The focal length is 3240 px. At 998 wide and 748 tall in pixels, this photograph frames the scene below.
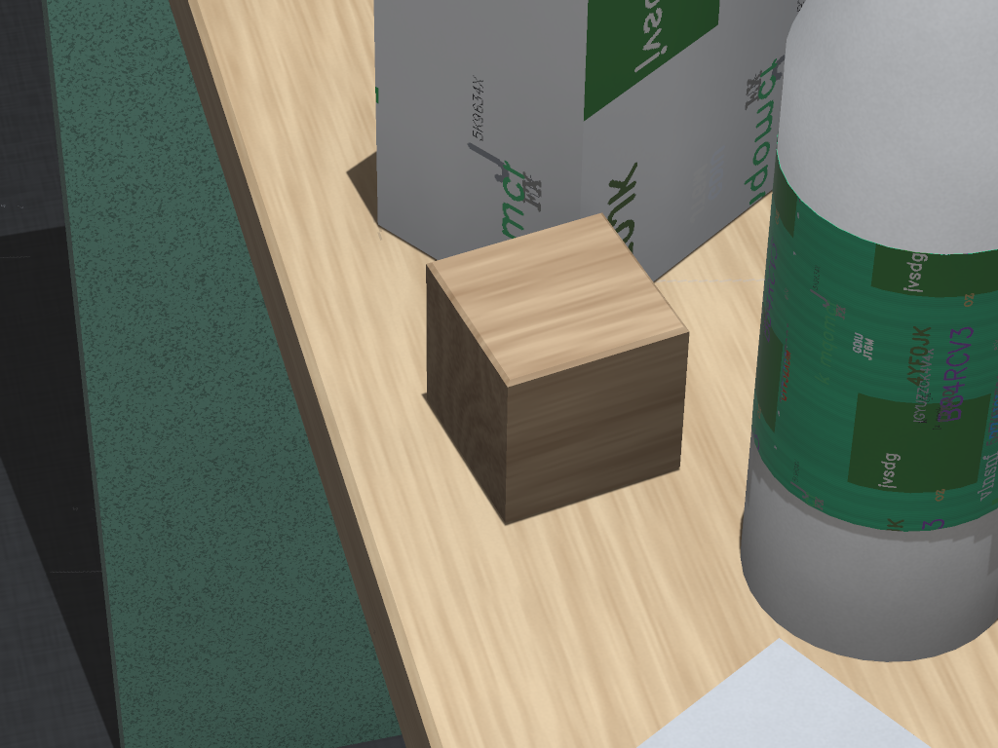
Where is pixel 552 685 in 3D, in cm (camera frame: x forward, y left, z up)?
(68.3, -1.1, -6.6)

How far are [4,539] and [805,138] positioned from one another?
1.054 metres

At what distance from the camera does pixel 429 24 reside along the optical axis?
0.734 meters

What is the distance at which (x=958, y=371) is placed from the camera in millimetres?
631

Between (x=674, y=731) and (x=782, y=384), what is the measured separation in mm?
80

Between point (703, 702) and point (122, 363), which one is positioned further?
point (122, 363)

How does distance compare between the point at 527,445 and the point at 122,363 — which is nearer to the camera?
the point at 527,445

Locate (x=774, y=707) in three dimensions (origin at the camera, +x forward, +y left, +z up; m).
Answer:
(0.621, -0.053, -0.064)

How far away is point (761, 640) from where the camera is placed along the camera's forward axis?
69.3 centimetres

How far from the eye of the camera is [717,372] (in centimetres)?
75.3

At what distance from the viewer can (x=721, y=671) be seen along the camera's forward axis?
0.686 metres

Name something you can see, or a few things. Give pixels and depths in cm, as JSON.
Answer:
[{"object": "cube", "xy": [556, 365], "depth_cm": 69.1}]

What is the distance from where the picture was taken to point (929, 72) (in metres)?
0.588

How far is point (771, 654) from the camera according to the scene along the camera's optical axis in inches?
24.86

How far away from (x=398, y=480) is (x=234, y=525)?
680mm

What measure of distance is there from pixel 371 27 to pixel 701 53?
13.5cm

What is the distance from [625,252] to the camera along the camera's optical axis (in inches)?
28.27
